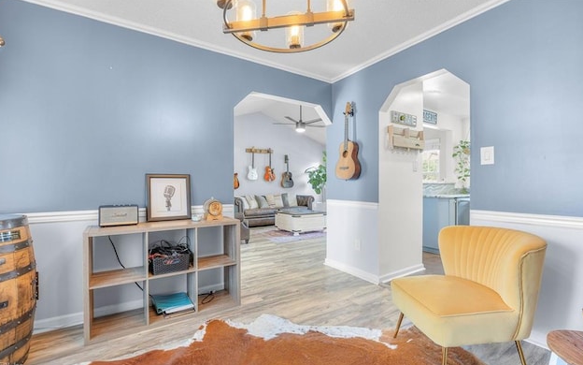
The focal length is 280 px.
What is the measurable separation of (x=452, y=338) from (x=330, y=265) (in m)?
2.23

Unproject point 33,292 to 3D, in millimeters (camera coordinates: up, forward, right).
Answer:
(-654, 1645, -1540)

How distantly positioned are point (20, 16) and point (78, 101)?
65cm

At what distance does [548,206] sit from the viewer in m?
1.77

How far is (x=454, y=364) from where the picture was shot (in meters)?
1.57

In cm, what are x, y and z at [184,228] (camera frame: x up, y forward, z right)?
(-39, 231, -89)

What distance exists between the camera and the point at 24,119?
1960mm

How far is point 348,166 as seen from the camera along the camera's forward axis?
10.4ft

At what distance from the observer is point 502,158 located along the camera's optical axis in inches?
78.3

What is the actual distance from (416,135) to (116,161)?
3063mm

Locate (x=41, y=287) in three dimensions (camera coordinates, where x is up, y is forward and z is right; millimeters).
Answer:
(-764, 2006, -1817)

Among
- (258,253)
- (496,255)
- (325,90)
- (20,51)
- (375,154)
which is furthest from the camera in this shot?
(258,253)

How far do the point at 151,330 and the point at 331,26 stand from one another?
2.28m

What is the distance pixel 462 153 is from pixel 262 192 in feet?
16.5

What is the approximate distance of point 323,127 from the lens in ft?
26.8

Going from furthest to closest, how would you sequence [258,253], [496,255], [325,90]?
[258,253], [325,90], [496,255]

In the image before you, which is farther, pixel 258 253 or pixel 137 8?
pixel 258 253

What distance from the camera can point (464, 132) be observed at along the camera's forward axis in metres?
5.58

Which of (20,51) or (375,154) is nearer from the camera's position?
(20,51)

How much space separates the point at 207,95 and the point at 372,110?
68.1 inches

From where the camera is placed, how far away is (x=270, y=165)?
8212 mm

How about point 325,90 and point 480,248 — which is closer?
point 480,248

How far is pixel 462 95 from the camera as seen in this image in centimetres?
428
